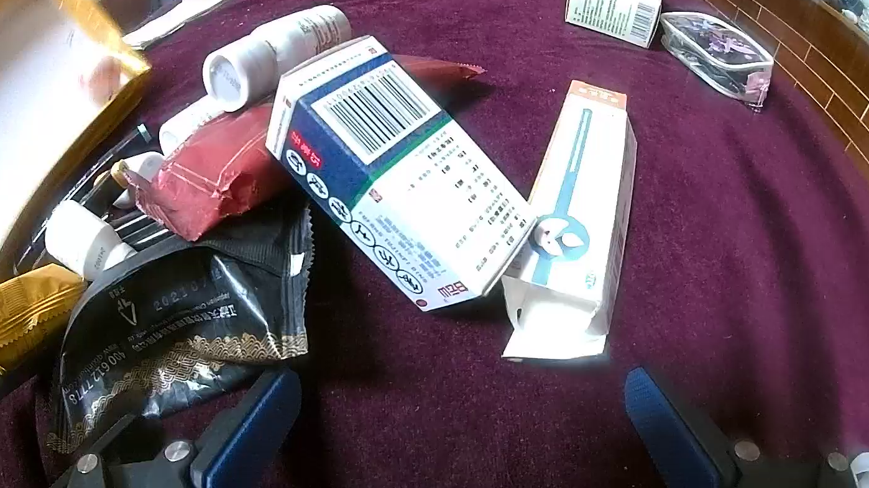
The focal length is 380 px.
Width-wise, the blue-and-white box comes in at 45 mm.
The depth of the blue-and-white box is 89 mm.
